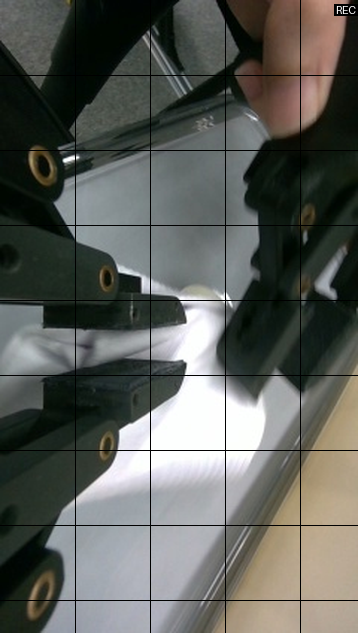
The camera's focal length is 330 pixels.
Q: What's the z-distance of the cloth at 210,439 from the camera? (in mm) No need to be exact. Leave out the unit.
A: 105
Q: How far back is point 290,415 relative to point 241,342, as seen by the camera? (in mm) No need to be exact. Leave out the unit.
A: 89
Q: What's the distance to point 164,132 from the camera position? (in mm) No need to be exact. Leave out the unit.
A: 183
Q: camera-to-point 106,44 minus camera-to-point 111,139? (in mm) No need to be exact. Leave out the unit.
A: 138
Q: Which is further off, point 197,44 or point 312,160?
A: point 197,44
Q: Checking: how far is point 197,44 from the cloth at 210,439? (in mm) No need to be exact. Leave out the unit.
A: 1614
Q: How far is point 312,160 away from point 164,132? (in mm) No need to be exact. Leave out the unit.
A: 123
